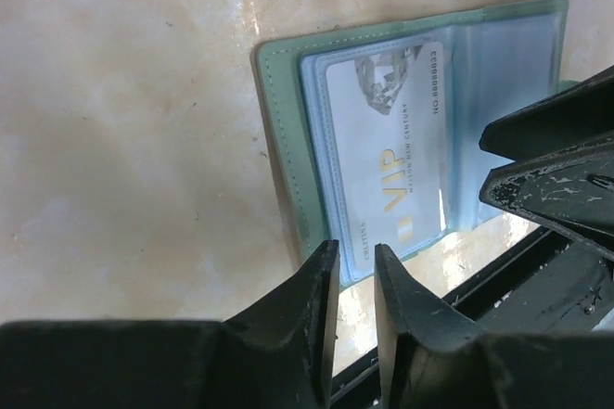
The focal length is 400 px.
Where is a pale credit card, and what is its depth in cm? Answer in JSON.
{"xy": [386, 88], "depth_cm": 15.1}
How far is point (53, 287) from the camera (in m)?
0.12
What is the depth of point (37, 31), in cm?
9.8
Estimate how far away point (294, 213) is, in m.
0.15
